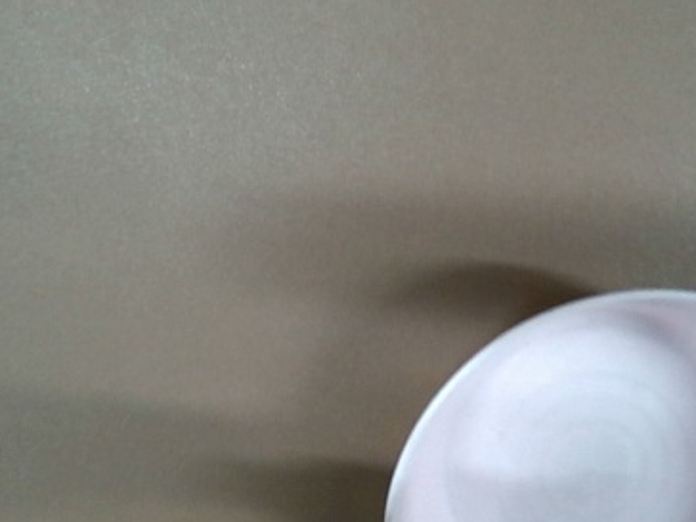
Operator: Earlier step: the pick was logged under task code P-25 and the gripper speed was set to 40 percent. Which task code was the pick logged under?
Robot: P-25
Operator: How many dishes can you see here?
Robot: Just one
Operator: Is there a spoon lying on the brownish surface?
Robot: No, there is no spoon in view.
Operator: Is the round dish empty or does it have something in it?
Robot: The part of it that can be seen looks empty.
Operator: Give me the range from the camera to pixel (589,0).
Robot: 7.6 inches
